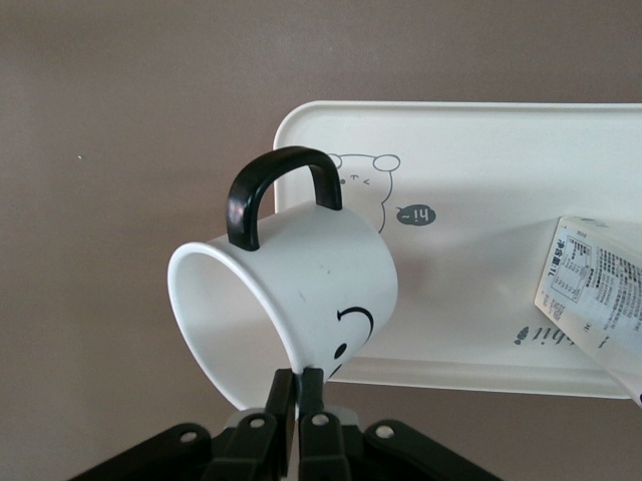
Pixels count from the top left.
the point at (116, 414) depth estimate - 0.370 meters
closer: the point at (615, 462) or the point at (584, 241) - The point at (584, 241)
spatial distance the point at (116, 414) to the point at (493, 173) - 0.395 meters
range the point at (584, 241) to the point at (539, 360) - 0.115 meters
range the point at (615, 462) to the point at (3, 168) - 0.563 meters
